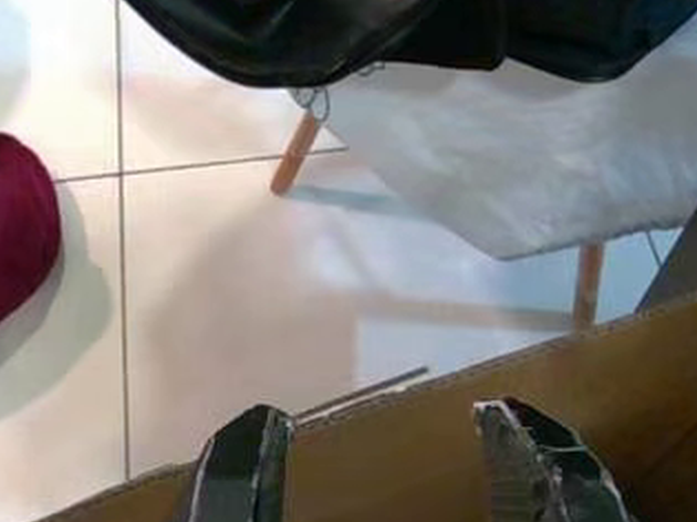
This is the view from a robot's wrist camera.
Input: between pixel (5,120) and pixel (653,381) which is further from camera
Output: pixel (5,120)
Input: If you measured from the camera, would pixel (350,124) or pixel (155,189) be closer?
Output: pixel (350,124)
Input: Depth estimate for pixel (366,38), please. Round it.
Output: about 50 cm
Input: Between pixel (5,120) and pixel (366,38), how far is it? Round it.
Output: about 71 cm
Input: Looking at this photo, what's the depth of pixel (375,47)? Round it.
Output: about 50 cm
